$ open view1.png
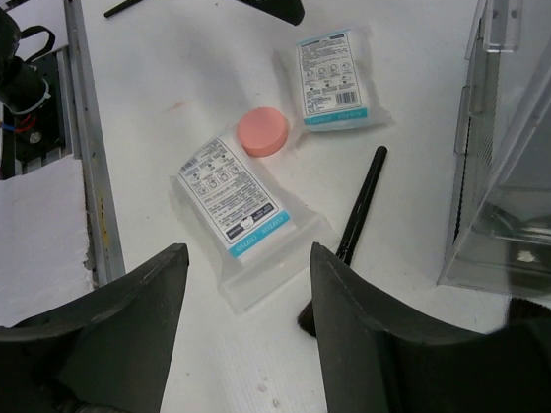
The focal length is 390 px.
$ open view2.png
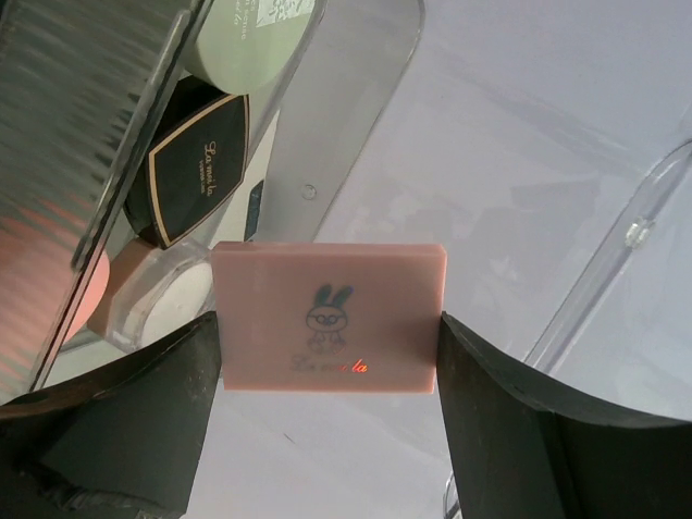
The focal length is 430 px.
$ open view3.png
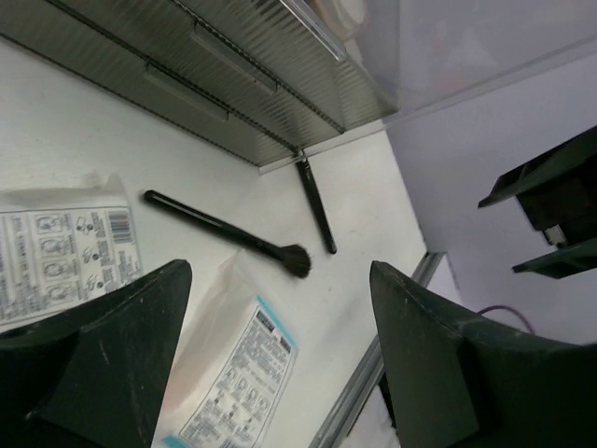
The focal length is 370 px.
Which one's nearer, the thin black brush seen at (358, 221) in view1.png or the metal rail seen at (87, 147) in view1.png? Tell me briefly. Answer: The thin black brush is closer.
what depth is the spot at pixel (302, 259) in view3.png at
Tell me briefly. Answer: 0.390 m from the camera.
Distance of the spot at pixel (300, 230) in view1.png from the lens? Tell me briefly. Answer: Estimated at 0.349 m.
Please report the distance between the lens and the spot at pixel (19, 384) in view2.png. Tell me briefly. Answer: 0.126 m from the camera.
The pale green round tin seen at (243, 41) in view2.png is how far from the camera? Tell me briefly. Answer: I'd say 0.149 m.
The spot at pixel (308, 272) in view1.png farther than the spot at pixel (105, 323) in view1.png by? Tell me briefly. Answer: 0.272 m behind.
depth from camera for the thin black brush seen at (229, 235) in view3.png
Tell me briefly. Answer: Somewhere near 0.327 m.
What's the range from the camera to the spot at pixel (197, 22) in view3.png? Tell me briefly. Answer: It's 0.209 m away.
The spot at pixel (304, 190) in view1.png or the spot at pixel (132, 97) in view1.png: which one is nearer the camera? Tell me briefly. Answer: That's the spot at pixel (304, 190) in view1.png.
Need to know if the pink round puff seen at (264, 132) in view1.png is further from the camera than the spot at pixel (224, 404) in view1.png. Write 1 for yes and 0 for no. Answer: 1
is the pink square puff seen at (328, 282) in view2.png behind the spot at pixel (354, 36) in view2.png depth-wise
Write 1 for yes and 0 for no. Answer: 0
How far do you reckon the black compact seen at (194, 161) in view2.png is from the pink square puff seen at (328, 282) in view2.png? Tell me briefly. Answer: The distance is about 0.089 m.
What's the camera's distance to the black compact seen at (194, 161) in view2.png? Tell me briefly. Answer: Roughly 0.180 m.
